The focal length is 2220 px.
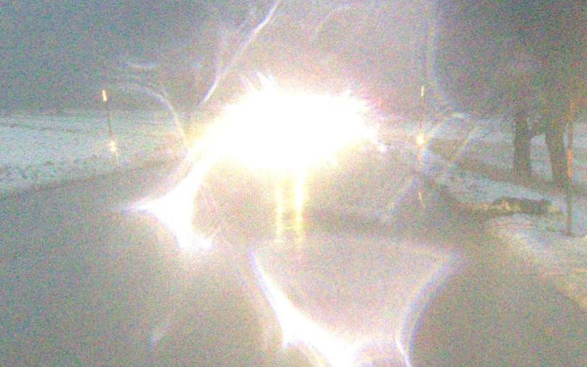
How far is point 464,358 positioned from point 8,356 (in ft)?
8.48

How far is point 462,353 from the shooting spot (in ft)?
42.8

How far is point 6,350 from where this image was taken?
13.2m

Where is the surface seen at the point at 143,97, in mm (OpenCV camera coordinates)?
(-4422, -2518, 65477)

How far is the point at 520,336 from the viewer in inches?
550

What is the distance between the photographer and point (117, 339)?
13897 mm

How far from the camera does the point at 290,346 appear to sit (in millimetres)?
13155

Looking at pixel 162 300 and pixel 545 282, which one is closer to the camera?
pixel 162 300

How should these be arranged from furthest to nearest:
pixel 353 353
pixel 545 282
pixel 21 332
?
pixel 545 282 → pixel 21 332 → pixel 353 353

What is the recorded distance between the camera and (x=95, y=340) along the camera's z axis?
13778mm

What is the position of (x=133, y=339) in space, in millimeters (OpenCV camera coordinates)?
(-999, 966, 13954)

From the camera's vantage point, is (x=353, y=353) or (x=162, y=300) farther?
(x=162, y=300)

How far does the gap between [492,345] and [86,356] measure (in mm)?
2403

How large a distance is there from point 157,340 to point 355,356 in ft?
4.99

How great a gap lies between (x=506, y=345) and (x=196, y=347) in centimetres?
193

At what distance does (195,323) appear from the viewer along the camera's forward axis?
48.4 ft

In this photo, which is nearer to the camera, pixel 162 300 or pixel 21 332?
pixel 21 332

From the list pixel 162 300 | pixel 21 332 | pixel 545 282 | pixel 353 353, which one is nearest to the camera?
pixel 353 353

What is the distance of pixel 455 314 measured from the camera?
15054 mm

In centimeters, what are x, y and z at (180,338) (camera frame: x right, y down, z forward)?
(-69, 95, 1372)

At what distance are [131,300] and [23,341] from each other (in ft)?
8.55

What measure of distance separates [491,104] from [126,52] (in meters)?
47.3

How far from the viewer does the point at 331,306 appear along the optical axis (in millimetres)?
15923
